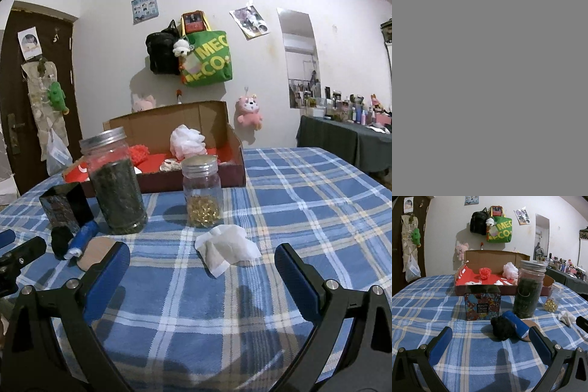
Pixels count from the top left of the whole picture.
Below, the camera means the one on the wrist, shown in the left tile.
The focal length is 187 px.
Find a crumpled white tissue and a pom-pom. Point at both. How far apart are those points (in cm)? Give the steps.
Crumpled white tissue: pixel (227, 246), depth ≈ 16.3 cm
Pom-pom: pixel (62, 243), depth ≈ 17.0 cm
Offset in the image plane ≈ 18.9 cm
Depth offset = 17.0 - 16.3 = 0.7 cm
Distance = √(offset in the image plane² + depth offset²) = √(18.9² + 0.7²) = 18.9 cm
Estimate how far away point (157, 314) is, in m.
0.120
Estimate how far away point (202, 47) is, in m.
0.880
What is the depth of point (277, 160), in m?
0.399
